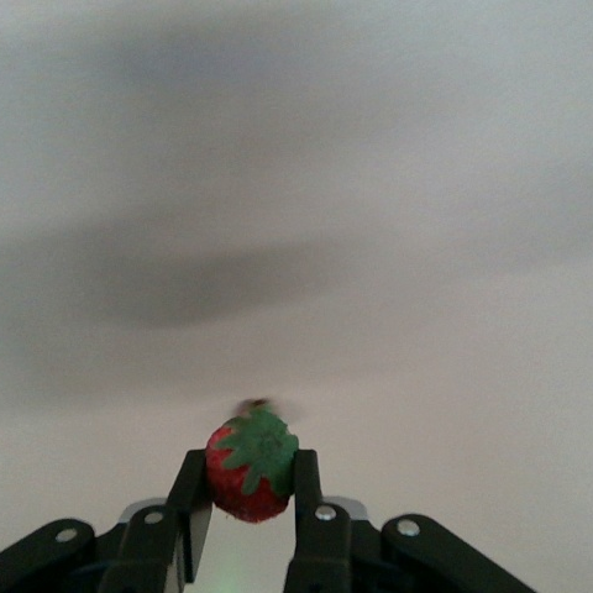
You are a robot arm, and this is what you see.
the strawberry real width (inches): 1.2
the strawberry range from camera (inches): 5.7
